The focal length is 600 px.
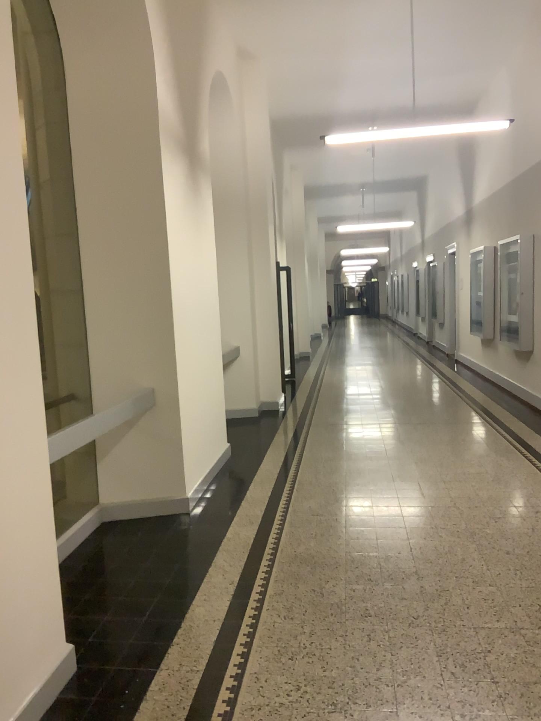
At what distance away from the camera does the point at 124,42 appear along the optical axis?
13.5ft

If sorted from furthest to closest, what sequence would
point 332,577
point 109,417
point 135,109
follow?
point 135,109 → point 109,417 → point 332,577

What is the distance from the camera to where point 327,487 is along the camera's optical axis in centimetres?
484

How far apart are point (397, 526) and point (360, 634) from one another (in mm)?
1310

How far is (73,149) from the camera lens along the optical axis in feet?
13.9

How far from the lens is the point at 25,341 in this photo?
7.84 ft

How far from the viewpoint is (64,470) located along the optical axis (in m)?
4.25

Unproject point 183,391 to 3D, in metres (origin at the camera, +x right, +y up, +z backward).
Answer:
(-0.67, -0.30, -4.70)

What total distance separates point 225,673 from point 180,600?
2.31 feet

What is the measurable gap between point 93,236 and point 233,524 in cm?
225

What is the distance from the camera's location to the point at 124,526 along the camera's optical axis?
4.19 meters

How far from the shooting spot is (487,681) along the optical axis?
2.41 metres

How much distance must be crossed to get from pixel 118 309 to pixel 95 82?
1.58m

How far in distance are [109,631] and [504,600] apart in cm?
196

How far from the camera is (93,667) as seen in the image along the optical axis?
8.59ft

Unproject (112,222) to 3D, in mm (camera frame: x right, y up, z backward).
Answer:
(-1114, 926, -4281)

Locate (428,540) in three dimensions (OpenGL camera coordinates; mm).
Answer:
(994, -1177, -3764)

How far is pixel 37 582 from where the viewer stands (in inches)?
93.7

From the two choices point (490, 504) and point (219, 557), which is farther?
point (490, 504)

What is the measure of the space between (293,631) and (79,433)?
157 cm

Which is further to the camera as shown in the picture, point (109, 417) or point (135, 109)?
point (135, 109)

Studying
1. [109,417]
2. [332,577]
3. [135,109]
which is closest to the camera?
[332,577]
